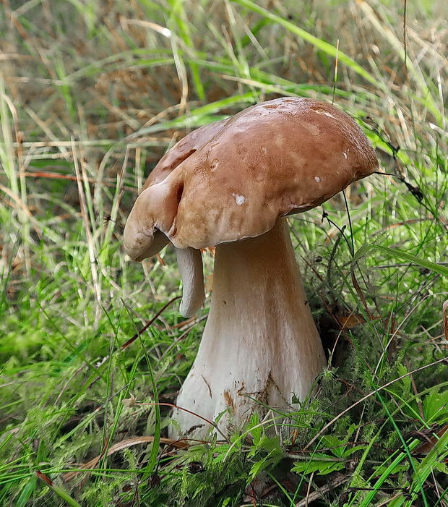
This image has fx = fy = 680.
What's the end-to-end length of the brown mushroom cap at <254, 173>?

About 4.4 inches

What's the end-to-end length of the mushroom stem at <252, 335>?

About 4.5 inches

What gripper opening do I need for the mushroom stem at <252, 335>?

About 2.5 inches

